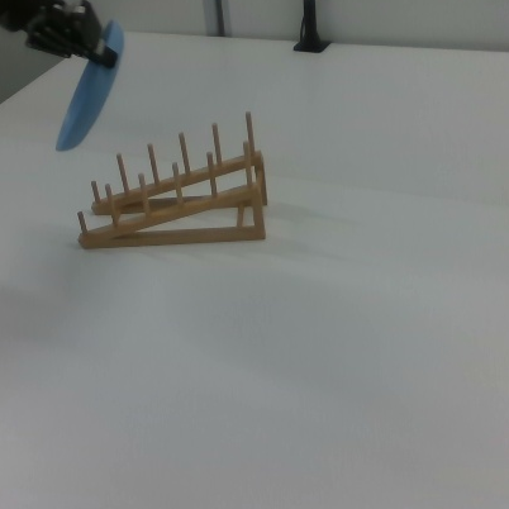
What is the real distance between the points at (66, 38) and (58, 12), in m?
0.042
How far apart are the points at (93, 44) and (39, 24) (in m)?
0.067
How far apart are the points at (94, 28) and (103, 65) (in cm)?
5.8
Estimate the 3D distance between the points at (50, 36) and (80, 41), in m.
0.037
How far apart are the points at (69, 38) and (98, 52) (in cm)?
4.7
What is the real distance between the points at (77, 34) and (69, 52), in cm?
4.3
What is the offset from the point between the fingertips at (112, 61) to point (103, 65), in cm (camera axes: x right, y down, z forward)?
-1.1, 0.6, -0.6
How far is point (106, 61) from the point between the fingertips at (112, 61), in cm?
1.7
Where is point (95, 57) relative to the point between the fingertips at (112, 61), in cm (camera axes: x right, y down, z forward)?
-1.8, -0.1, -2.2
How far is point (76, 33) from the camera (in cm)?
93.1
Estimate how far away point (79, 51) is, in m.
0.957
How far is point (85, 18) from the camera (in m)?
0.891
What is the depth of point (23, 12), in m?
0.873
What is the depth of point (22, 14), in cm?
87.5
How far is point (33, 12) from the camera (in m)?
0.878
